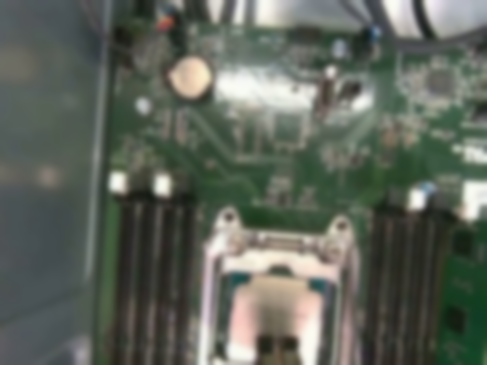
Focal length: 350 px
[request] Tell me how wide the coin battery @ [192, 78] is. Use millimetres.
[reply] My estimate is 22 millimetres.
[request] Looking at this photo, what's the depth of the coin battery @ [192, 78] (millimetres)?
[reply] It's 168 millimetres away.
